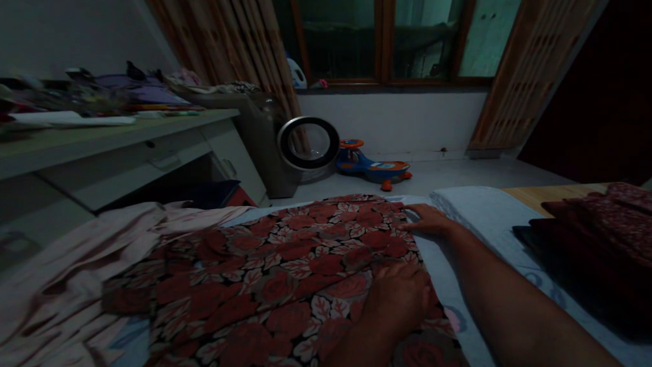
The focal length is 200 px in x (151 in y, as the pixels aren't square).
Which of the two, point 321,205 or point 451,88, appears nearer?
point 321,205

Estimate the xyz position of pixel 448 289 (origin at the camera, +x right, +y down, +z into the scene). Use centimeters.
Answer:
(19.6, 22.8, 26.8)

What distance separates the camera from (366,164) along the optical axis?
1.751 m

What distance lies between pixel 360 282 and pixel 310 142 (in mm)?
1632

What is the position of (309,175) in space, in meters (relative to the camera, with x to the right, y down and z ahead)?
(-0.138, -0.089, 2.038)

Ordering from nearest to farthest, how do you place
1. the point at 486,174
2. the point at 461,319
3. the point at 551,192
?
the point at 461,319
the point at 551,192
the point at 486,174

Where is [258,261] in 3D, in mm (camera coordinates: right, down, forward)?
(-124, 199, 395)

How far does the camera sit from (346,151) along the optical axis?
199.5 centimetres

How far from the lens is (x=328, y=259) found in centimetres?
36.4

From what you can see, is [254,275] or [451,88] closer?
[254,275]

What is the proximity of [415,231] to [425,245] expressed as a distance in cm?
4.7

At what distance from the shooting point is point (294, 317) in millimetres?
278

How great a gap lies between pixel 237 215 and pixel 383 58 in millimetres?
1983

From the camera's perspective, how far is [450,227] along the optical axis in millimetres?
337

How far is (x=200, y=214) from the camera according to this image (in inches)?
23.00

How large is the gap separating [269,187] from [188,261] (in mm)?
1115

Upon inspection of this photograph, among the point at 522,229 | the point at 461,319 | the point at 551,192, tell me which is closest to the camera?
the point at 461,319

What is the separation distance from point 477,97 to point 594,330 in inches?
91.13

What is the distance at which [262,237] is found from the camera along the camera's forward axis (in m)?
0.463

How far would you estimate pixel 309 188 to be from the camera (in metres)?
1.871

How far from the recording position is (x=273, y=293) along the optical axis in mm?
321

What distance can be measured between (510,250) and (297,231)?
17.41 inches

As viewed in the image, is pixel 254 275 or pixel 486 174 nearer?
pixel 254 275
